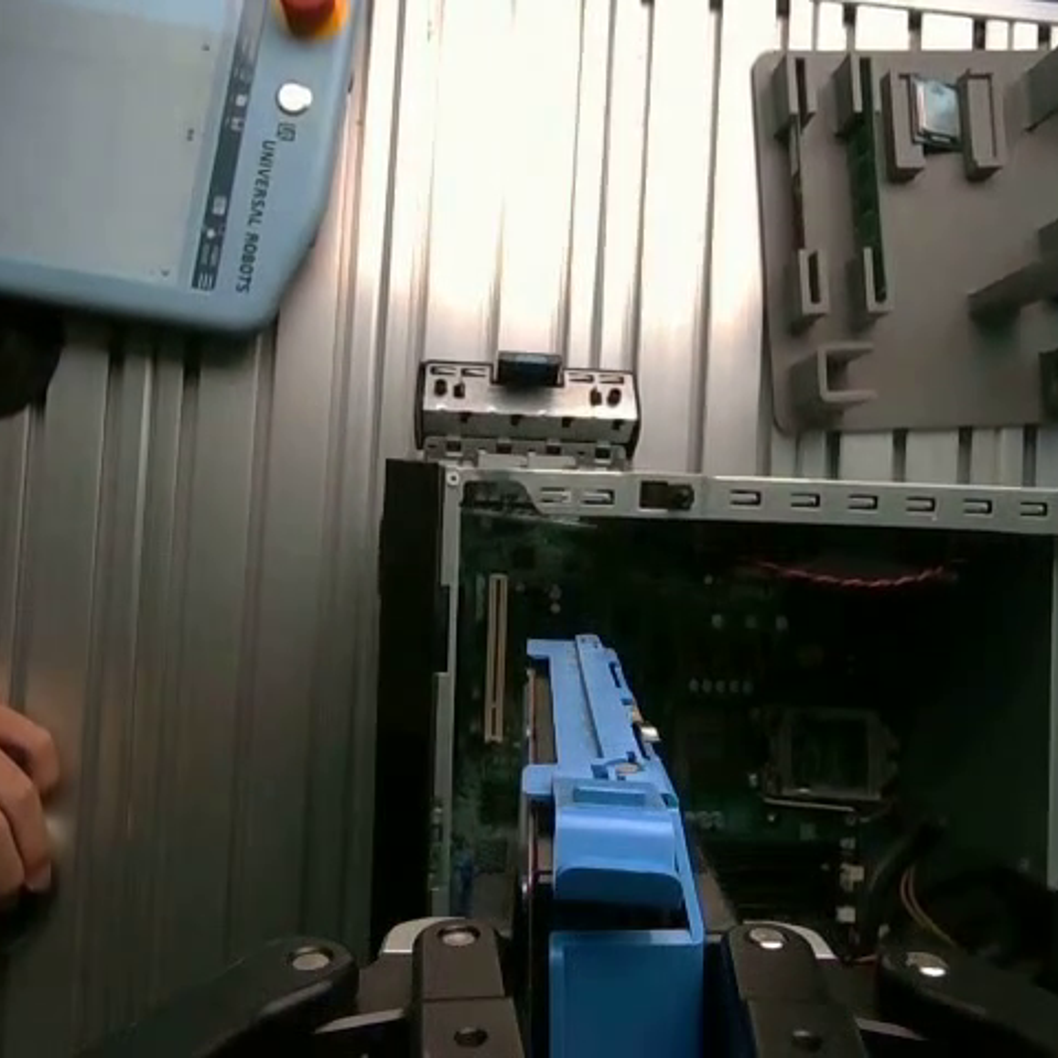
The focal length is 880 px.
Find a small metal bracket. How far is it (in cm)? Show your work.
Pixel: (527, 402)
Endpoints: (418, 404), (638, 413)
Size in pixels = √((638 − 418)² + (413 − 404)²) = 220 px
Actual size ≈ 8.8 cm
Depth = focal length × actual size / size in pixels = 880 × 8.8 / 220 = 35.2 cm
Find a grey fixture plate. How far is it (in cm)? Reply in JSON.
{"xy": [946, 221], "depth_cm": 49.5}
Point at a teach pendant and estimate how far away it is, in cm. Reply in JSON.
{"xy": [89, 155], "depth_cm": 43.9}
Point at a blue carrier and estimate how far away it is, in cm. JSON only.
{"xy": [594, 805], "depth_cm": 12.6}
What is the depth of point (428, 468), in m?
0.305
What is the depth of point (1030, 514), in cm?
32.3
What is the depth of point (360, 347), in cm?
47.7
